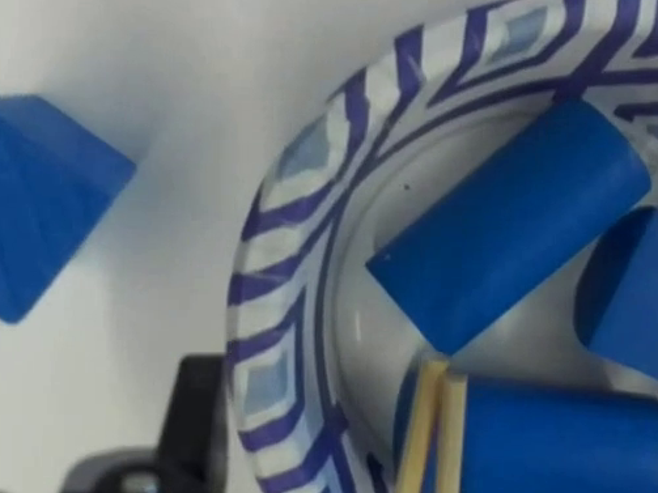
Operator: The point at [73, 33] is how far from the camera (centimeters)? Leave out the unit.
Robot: 21.5
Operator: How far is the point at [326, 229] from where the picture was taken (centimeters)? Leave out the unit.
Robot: 20.3
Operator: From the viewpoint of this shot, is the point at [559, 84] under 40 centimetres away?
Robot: yes
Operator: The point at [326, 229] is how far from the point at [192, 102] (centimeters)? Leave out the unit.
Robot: 4.6
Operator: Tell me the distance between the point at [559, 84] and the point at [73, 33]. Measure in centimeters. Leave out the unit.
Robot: 10.8
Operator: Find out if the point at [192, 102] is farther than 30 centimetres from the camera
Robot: no
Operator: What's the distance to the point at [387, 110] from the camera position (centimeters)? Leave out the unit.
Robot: 18.7
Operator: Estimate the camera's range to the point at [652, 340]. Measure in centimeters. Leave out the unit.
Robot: 22.3
